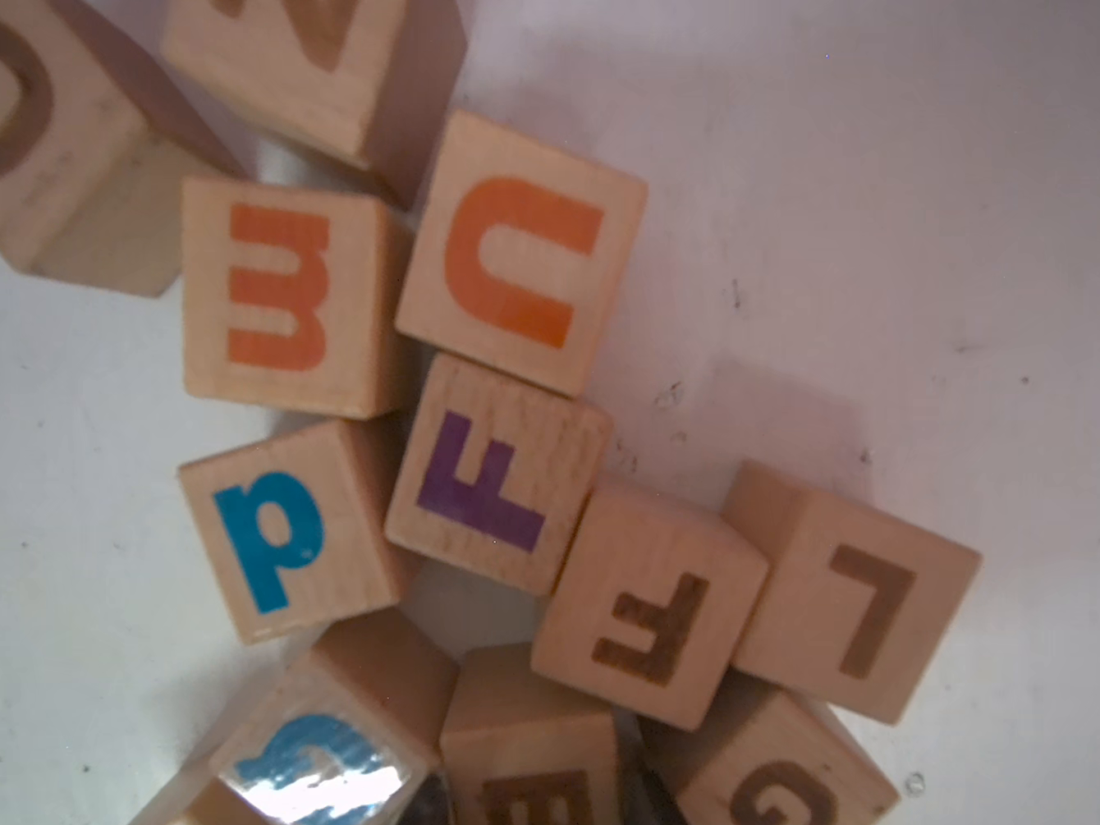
Input: Looking at the picture, what's the actual width of the letter block near (535, 217)?
A) 7.6 centimetres B) 3.0 centimetres C) 4.8 centimetres D) 1.9 centimetres
Output: B) 3.0 centimetres
Input: The letter block near (535, 217) — depth?
A) 5.5 centimetres B) 11.5 centimetres C) 8.0 centimetres D) 16.6 centimetres
Output: C) 8.0 centimetres
